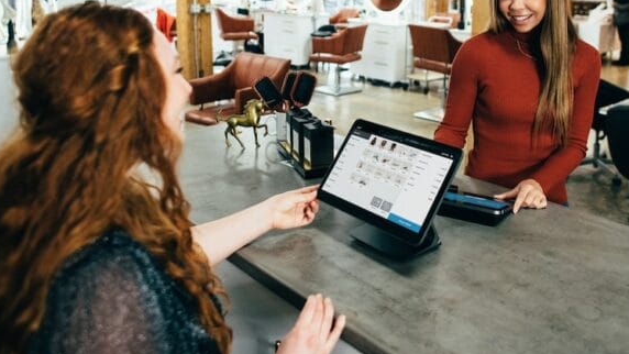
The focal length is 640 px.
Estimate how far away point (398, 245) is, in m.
1.57
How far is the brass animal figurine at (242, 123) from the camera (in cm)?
252.3
